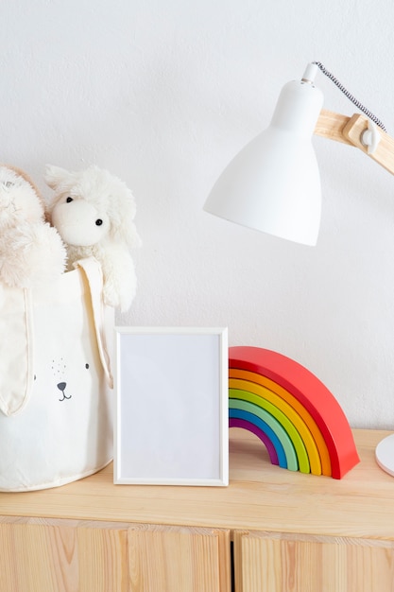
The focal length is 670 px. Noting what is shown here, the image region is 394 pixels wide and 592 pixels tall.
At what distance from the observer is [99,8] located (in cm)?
114

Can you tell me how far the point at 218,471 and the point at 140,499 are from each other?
12 centimetres

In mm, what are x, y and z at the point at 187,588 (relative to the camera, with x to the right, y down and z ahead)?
(-12, 387, 889)

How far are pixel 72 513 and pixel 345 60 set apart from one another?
31.9 inches

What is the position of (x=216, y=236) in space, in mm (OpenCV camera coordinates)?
(35, -104, 1183)

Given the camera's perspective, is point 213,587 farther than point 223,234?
No

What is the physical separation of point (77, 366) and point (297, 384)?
322mm

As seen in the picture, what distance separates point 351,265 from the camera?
45.6 inches

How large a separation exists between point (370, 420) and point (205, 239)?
44 cm

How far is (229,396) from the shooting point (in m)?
1.04

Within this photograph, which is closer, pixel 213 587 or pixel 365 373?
pixel 213 587

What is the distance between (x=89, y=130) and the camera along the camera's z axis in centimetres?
118

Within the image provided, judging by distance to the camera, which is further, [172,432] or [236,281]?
[236,281]

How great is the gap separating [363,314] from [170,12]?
23.9 inches

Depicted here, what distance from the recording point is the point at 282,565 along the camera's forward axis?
2.81 feet

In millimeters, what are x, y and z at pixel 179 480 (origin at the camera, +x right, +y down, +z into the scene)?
(-26, 270, 982)

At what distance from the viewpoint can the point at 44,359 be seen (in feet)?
3.11

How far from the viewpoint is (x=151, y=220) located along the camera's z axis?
119 cm

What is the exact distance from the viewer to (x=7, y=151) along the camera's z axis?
1.21m

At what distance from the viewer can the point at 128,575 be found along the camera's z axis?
0.89 meters
